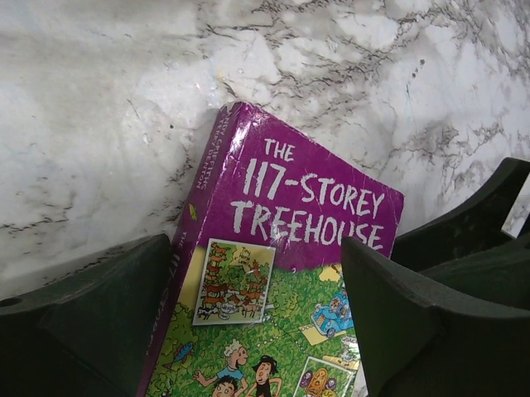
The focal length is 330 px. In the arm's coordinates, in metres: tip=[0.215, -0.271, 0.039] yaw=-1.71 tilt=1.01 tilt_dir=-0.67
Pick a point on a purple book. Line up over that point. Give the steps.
Purple book: pixel (254, 322)
Going straight down, the gripper lands at: (247, 242)
Error right in the picture ≈ 0.006 m
Error up in the picture ≈ -0.041 m
Picture right, in the arm's axes = (cos(yaw), sin(yaw)) = (cos(-1.71), sin(-1.71)) = (-0.139, -0.990)
Picture up, in the arm's axes = (-sin(yaw), cos(yaw)) = (0.990, -0.139)
Move = error right × picture right + error up × picture up = 0.006 × (-0.139, -0.990) + (-0.041) × (0.990, -0.139) = (-0.041, 0.000) m
Target = tip + move = (0.215, -0.271) + (-0.041, 0.000) = (0.174, -0.271) m
Distance to move = √((-0.041)² + 0.000²) = 0.041 m
Lined up before the move (within 0.02 m)? 0.041 ≥ 0.02, so no
